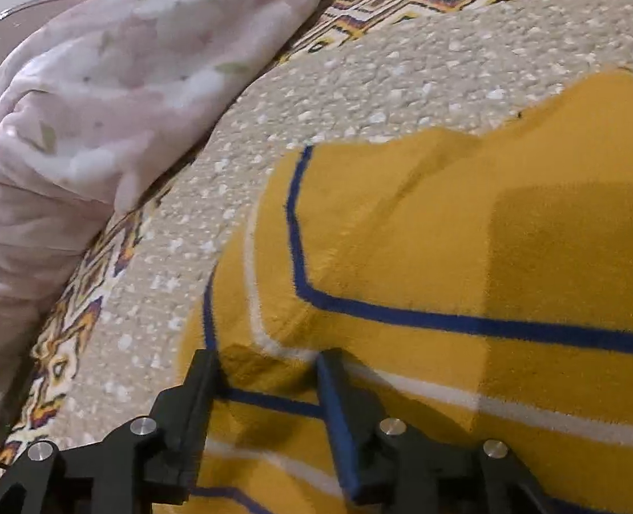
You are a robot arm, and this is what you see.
which is deeper the spot at (129, 363) or the spot at (9, 90)
Answer:
spot at (9, 90)
Relative to the camera, is the spot at (237, 31) nearer than the spot at (531, 403)?
Answer:
No.
Say the depth of the spot at (14, 60). Give it in millimetres. Leave out the unit.
Answer:
303
What distance separates the spot at (350, 482) from the camera, in millimetres? Leave out the unit.
Answer:
63
Taking depth into account, what's the distance between the spot at (14, 60) and the spot at (129, 363), in millimetres? Leave out the unit.
Answer:
485
I'd like the distance from the camera to the spot at (460, 267). Give it in millimetres. Leave out the unit.
Answer:
98
Based on this photo, what's the distance between the spot at (460, 267) and the spot at (237, 31), in millimetres? Leave out the unit.
Answer:
456
